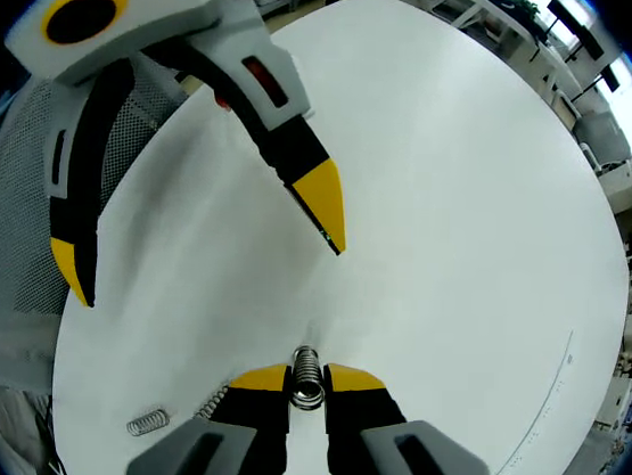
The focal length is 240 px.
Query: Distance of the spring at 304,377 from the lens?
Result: 9.9 centimeters
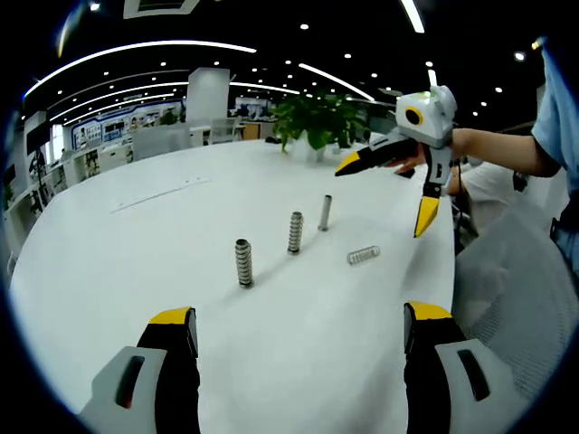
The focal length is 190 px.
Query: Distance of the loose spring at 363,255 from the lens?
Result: 25.3 centimeters
